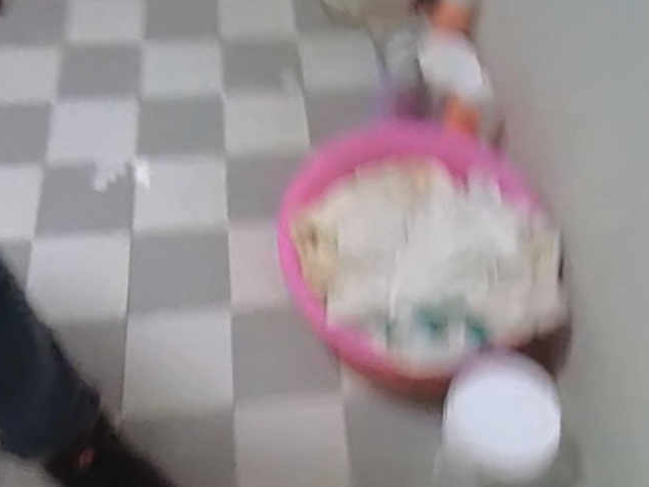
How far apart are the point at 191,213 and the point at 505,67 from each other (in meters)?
0.603

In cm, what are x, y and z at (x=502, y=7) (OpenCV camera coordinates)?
(29.5, -39.1, 113.0)

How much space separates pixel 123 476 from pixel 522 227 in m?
0.611

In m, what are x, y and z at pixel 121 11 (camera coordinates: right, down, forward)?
(-0.419, -0.479, 1.415)

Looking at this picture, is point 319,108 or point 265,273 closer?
point 265,273

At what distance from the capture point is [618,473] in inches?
35.32

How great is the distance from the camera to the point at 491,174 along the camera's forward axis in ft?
3.206

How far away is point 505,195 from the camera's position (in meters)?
0.958

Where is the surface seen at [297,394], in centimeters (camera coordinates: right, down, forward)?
(-3.9, 21.4, 96.8)

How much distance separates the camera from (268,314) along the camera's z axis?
103.1 centimetres

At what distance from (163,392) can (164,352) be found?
0.060 metres

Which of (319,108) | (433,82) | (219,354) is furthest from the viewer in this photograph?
(319,108)

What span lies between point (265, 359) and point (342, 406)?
0.134m

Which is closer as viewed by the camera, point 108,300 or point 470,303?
point 470,303

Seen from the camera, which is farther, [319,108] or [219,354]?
[319,108]

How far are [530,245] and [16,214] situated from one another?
803mm

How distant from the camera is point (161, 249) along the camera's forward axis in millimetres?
1100

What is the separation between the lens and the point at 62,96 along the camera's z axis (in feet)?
4.235

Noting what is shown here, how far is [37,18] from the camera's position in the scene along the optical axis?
140.5 centimetres

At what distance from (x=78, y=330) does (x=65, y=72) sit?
582 millimetres

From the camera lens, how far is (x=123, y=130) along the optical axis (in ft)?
4.074

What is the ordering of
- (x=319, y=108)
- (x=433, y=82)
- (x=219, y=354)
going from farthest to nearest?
(x=319, y=108) > (x=433, y=82) > (x=219, y=354)

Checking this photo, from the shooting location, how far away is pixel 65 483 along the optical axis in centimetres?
85.3
